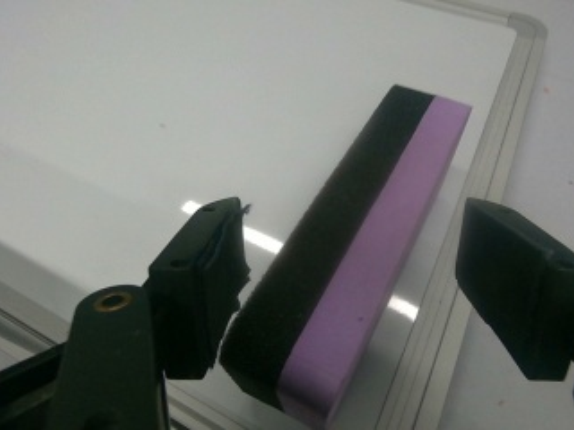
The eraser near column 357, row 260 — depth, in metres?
Around 0.099 metres.
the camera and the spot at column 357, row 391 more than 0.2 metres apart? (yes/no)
no
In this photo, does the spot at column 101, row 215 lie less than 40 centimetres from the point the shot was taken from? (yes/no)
yes
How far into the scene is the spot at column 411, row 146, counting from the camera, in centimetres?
Maybe 12.0 centimetres.
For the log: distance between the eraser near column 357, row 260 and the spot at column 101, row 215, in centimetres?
Best guess: 12.4 centimetres.
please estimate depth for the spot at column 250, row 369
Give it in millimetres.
The spot at column 250, row 369 sits about 81 millimetres away.
